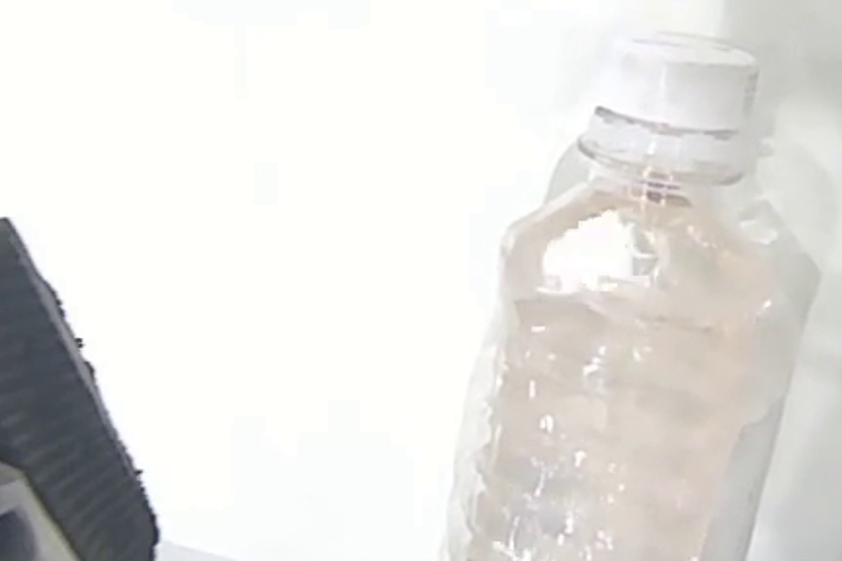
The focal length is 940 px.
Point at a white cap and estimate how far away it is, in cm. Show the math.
Location: (673, 83)
Edges: (601, 72), (754, 91)
Apparent span = √((754 − 601)² + (91 − 72)²) = 154 px
Real span ≈ 2.7 cm
Depth = focal length × real span ÷ apparent span = 940 × 2.7 ÷ 154 = 16.5 cm
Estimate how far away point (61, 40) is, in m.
0.236
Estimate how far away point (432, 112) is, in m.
0.219
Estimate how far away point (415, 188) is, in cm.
22.6
